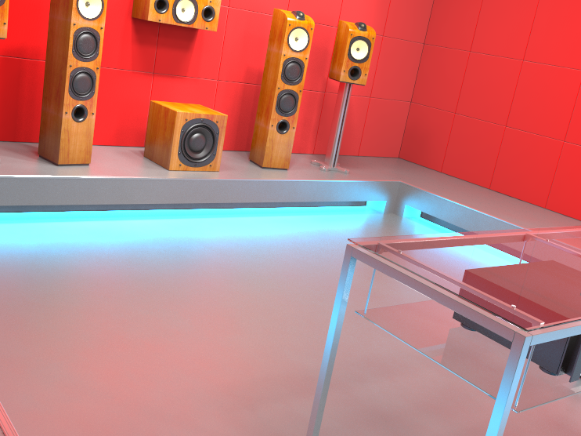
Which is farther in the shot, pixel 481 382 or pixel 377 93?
pixel 377 93

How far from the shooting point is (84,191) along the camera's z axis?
12.0 ft

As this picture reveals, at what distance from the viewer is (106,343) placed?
2.48m

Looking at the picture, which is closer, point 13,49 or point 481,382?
point 481,382

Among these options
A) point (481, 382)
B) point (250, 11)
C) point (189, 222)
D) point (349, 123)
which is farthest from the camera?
point (349, 123)

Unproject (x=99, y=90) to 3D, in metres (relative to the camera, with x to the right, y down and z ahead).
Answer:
(-1.21, -0.81, 4.37)

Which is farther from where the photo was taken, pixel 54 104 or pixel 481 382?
pixel 54 104

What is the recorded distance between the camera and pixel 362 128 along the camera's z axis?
5862mm

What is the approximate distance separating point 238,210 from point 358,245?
9.14 feet

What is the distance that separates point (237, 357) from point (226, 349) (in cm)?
7

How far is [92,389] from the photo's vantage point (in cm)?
217

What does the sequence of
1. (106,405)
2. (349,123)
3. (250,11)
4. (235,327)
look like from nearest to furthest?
(106,405) → (235,327) → (250,11) → (349,123)

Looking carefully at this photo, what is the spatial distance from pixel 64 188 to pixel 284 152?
1.64 m

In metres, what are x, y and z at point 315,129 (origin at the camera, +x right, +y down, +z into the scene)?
(0.20, -0.70, 5.55)

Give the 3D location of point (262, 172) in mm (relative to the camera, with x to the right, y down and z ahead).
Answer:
(-185, -304, 4599)

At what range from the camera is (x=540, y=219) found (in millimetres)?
4710

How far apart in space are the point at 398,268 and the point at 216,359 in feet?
3.44

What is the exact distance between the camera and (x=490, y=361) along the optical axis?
1749 millimetres

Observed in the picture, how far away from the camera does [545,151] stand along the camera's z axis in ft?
16.8

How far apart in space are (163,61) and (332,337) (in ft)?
10.4

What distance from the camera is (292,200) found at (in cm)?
458

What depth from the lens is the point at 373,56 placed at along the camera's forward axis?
5.67 m

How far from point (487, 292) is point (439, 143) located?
4.42 meters
